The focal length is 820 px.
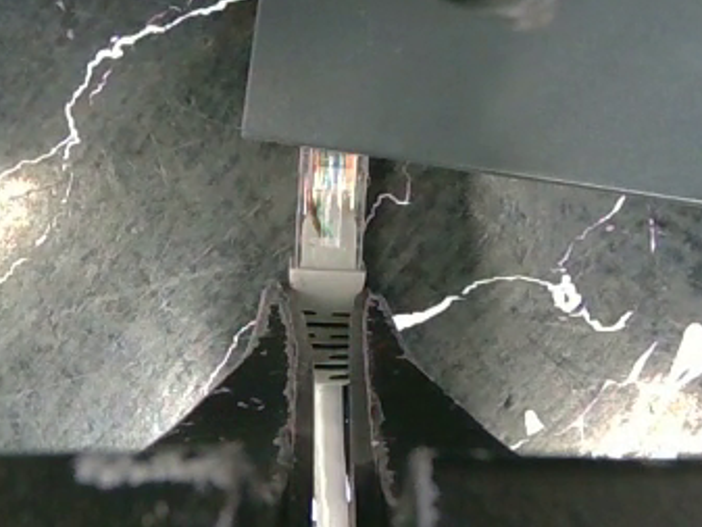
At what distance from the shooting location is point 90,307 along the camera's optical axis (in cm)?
15.4

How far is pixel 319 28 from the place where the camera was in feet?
0.40

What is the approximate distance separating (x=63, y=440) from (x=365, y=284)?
0.216ft

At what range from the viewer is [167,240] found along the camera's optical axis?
0.15 metres

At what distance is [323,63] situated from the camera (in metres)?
0.12

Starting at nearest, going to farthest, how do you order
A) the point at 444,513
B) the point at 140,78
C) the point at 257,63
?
1. the point at 444,513
2. the point at 257,63
3. the point at 140,78

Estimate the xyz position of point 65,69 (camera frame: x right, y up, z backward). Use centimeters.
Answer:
(-5.2, 3.5, -14.6)

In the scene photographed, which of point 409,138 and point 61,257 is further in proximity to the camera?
point 61,257

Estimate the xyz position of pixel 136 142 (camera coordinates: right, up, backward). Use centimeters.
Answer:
(-3.9, 2.2, -14.9)

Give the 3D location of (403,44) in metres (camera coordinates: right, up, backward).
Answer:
(0.008, 0.033, -0.121)

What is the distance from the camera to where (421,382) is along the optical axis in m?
0.10

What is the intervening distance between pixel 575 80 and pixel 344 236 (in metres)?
0.05

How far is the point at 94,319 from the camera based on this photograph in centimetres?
15.5

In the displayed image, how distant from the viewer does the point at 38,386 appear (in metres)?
0.16

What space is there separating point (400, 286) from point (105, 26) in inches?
2.84

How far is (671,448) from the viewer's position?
0.16 metres

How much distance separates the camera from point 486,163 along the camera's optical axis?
12.4cm

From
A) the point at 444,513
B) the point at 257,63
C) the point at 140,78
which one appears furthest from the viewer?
the point at 140,78

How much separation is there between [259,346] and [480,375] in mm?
57

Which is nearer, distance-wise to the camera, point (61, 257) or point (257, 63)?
point (257, 63)

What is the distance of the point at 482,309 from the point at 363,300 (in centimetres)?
2.9

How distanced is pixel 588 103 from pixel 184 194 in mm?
73

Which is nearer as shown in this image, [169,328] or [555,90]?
[555,90]
